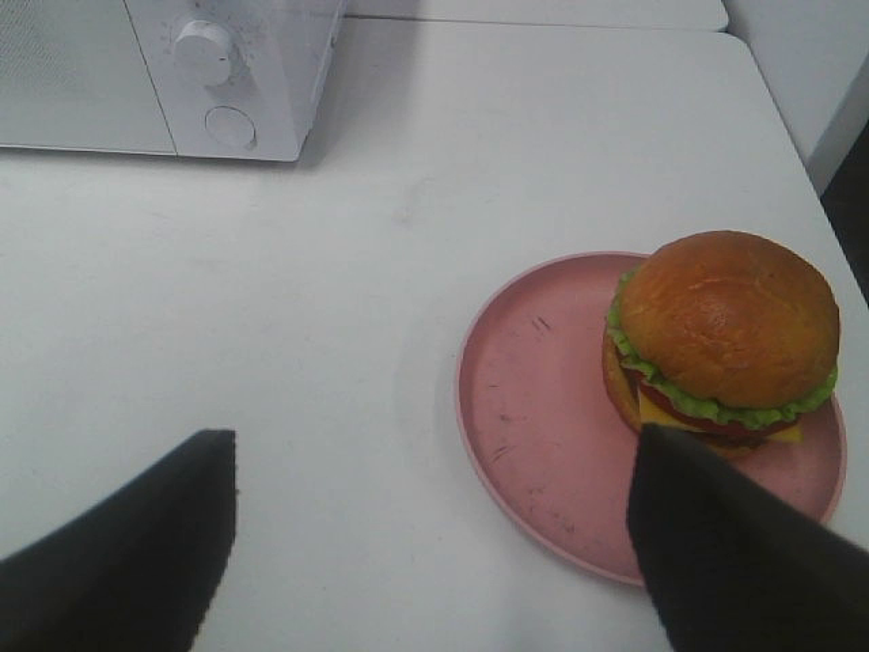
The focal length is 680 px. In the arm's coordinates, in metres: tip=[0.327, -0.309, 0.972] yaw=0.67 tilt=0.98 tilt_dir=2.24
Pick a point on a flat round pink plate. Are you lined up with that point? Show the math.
Flat round pink plate: at (543, 423)
Where the gripper would land if lowered vertically: below the image
Gap right in the image ≈ 0.071 m
Gap up in the image ≈ 0.122 m
Image right, in the arm's axes = (cos(yaw), sin(yaw)) = (cos(0.67), sin(0.67)) = (0.784, 0.621)
Image up, in the arm's axes = (-sin(yaw), cos(yaw)) = (-0.621, 0.784)
Move = gap right · image right + gap up · image up = 0.071 · (0.784, 0.621) + 0.122 · (-0.621, 0.784) = (-0.020, 0.140) m
Goal = tip + move = (0.327, -0.309) + (-0.020, 0.140) = (0.307, -0.169) m
Length of the move = √((-0.020)² + 0.140²) = 0.141 m
Lined up (within 0.02 m)? 0.141 ≥ 0.02, so no
